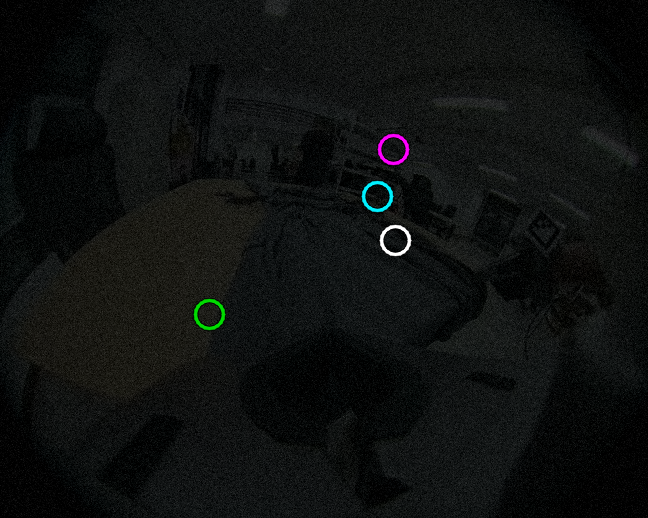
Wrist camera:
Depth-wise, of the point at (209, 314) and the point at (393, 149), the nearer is the point at (209, 314).
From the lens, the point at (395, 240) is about 32.4 cm away.
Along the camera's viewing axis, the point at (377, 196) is 307.9 cm out.
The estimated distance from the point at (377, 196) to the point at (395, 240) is 316.9 cm.
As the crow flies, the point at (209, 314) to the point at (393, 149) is 425.2 cm.
